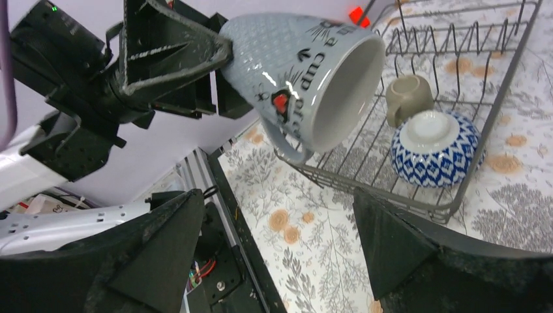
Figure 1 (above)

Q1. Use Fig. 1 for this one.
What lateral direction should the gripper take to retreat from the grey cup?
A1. left

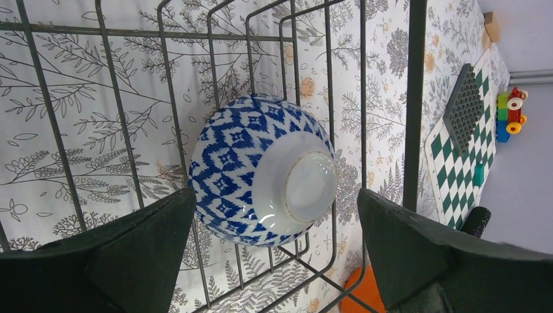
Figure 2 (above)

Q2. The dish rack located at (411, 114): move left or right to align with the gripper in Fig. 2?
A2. left

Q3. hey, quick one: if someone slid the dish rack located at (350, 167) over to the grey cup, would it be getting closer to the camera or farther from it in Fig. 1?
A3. closer

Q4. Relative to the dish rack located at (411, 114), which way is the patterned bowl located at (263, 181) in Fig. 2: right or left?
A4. left

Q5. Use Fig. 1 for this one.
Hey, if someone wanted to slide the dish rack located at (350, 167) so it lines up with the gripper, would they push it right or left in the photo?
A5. left

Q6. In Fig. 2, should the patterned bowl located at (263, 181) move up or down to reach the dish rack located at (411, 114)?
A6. up

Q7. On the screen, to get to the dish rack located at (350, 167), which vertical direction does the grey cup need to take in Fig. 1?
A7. down

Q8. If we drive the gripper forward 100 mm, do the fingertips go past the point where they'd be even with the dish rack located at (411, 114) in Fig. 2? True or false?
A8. true

